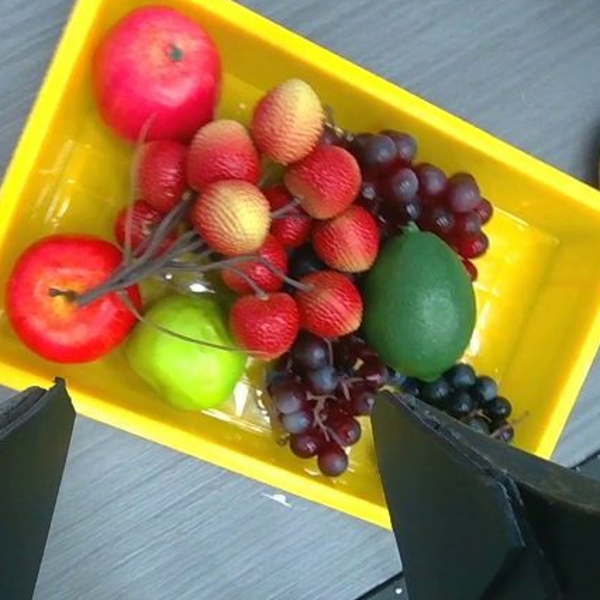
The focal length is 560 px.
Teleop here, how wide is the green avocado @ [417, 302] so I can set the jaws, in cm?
About 6.8 centimetres.
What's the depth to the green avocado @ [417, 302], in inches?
About 11.8 inches.
